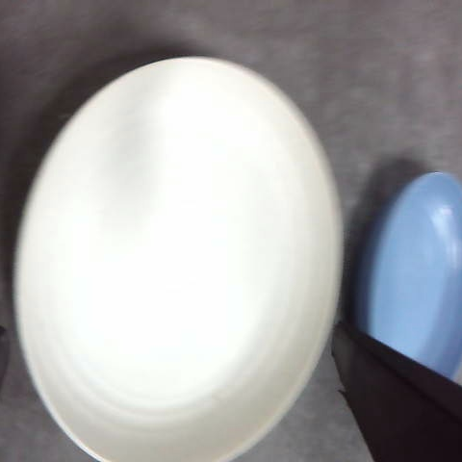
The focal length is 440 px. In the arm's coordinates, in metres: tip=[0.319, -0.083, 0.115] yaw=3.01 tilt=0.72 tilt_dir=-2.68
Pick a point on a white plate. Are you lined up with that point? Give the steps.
White plate: pixel (179, 269)
Going straight down, the gripper lands at: (62, 303)
Gap right in the image ≈ 0.068 m
Gap up in the image ≈ 0.011 m
Image right, in the arm's axes = (cos(yaw), sin(yaw)) = (cos(3.01), sin(3.01)) = (-0.991, 0.131)
Image up, in the arm's axes = (-sin(yaw), cos(yaw)) = (-0.131, -0.991)
Move = gap right * image right + gap up * image up = 0.068 * (-0.991, 0.131) + 0.011 * (-0.131, -0.991) = (-0.069, -0.002) m
Target = tip + move = (0.319, -0.083) + (-0.069, -0.002) = (0.250, -0.085) m
Length of the move = sqrt((-0.069)^2 + (-0.002)^2) = 0.069 m
Lined up (within 0.02 m)? 0.069 >= 0.02, so no
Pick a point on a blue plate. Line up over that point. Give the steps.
Blue plate: pixel (414, 303)
Going straight down, the gripper lands at: (62, 303)
Gap right in the image ≈ 0.327 m
Gap up in the image ≈ -0.030 m
Image right, in the arm's axes = (cos(yaw), sin(yaw)) = (cos(3.01), sin(3.01)) = (-0.991, 0.131)
Image up, in the arm's axes = (-sin(yaw), cos(yaw)) = (-0.131, -0.991)
Move = gap right * image right + gap up * image up = 0.327 * (-0.991, 0.131) + (-0.030) * (-0.131, -0.991) = (-0.320, 0.073) m
Target = tip + move = (0.319, -0.083) + (-0.320, 0.073) = (-0.001, -0.010) m
Length of the move = sqrt((-0.320)^2 + 0.073^2) = 0.328 m
Lined up before moving (within 0.02 m)? 0.328 >= 0.02, so no
